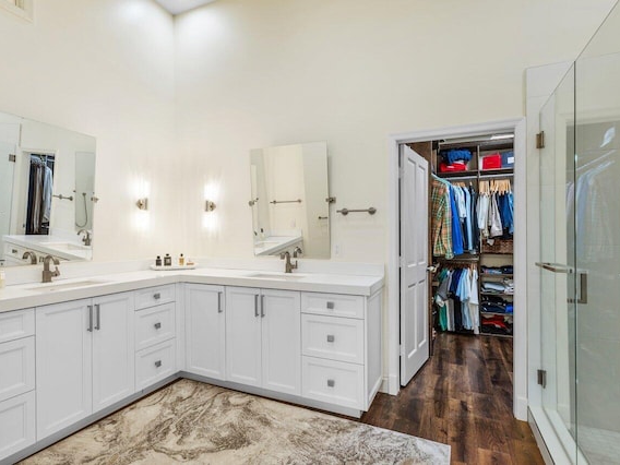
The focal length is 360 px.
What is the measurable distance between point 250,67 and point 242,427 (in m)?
3.29

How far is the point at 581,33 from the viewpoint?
2519mm

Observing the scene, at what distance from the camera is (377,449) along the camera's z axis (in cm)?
222

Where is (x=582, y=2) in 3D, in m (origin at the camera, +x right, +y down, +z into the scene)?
(1.85, -1.57, 2.51)

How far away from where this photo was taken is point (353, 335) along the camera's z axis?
8.41 feet

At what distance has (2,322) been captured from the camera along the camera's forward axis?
193 cm

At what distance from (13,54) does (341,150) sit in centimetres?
262

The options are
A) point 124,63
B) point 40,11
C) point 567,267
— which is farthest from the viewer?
point 124,63

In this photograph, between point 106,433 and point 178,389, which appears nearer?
point 106,433

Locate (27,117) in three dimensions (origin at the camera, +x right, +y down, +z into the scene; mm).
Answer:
(-2148, -877, 2612)

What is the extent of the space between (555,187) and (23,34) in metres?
3.98

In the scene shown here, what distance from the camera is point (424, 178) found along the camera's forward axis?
380cm

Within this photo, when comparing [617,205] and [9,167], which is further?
[9,167]

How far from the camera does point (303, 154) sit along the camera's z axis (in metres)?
3.33

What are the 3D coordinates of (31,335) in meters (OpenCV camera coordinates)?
(-1.66, 0.61, 2.05)

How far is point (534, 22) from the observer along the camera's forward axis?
261 centimetres

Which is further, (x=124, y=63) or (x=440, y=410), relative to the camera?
(x=124, y=63)

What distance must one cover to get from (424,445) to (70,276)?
2.96m

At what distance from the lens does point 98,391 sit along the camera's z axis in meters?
2.44

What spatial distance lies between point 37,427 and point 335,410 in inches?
75.4

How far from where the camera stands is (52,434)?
7.12 feet

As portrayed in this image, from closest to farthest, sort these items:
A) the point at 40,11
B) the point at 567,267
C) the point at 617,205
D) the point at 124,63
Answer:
the point at 617,205 → the point at 567,267 → the point at 40,11 → the point at 124,63

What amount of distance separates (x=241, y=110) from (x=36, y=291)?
244 centimetres
